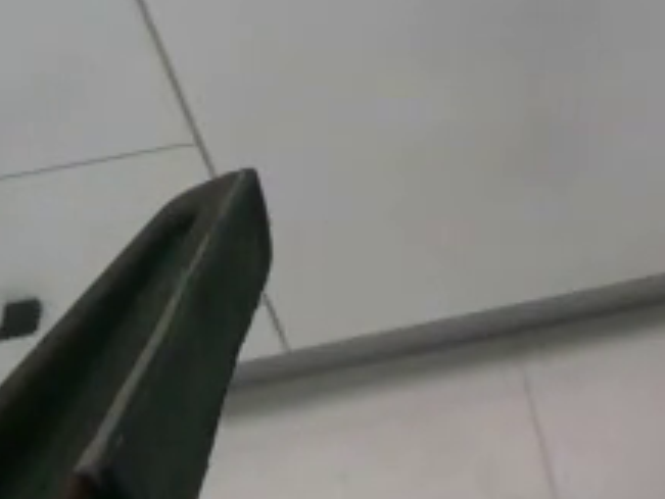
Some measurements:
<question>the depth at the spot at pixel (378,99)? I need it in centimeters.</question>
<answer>58.6</answer>
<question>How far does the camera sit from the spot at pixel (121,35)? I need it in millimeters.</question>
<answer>542</answer>
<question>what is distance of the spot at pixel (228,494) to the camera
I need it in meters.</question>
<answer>0.809</answer>
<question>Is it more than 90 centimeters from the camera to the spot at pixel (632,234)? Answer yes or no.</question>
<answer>no</answer>
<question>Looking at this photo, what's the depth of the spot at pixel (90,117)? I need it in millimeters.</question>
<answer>583</answer>
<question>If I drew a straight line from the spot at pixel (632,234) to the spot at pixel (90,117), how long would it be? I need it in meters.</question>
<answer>0.364</answer>
